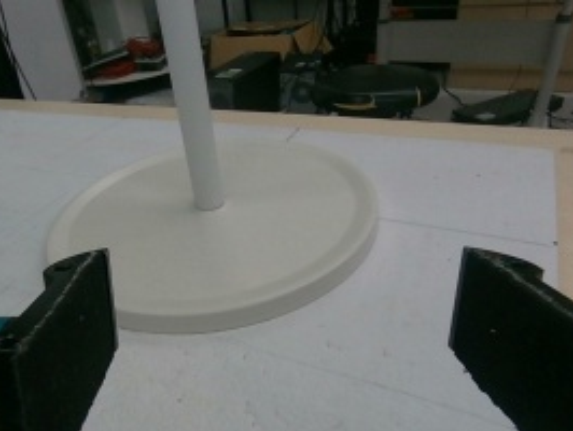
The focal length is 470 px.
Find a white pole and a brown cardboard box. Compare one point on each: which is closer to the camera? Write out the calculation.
White pole: at (192, 100), depth: about 25.1 cm
Brown cardboard box: at (296, 35), depth: about 219.9 cm
Compare the depths: 25.1 < 219.9
Answer: white pole
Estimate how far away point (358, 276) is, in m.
0.240
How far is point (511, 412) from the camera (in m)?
0.086
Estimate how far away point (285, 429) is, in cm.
17.3
